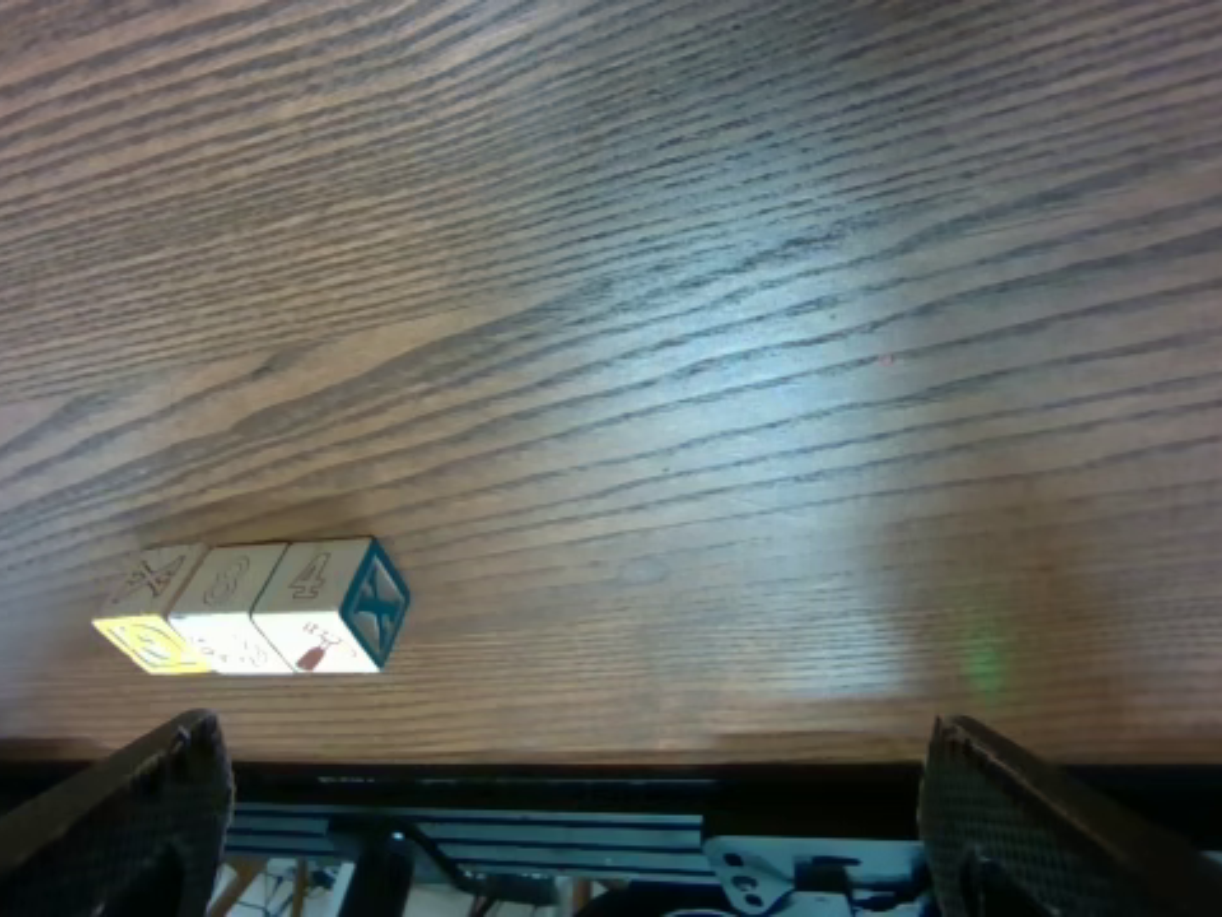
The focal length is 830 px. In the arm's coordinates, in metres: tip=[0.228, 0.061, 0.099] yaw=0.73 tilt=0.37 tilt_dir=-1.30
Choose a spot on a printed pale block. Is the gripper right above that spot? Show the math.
Printed pale block: at (128, 622)
Spot straight below the gripper: (661, 268)
Gap right in the image ≈ -0.155 m
Gap up in the image ≈ -0.124 m
Image right, in the arm's axes = (cos(yaw), sin(yaw)) = (cos(0.73), sin(0.73)) = (0.745, 0.667)
Image up, in the arm's axes = (-sin(yaw), cos(yaw)) = (-0.667, 0.745)
Move = gap right × image right + gap up × image up = -0.155 × (0.745, 0.667) + (-0.124) × (-0.667, 0.745) = (-0.033, -0.196) m
Goal = tip + move = (0.228, 0.061) + (-0.033, -0.196) = (0.195, -0.135) m
Distance to move = √((-0.033)² + (-0.196)²) = 0.199 m
Lined up (within 0.02 m)? 0.199 ≥ 0.02, so no
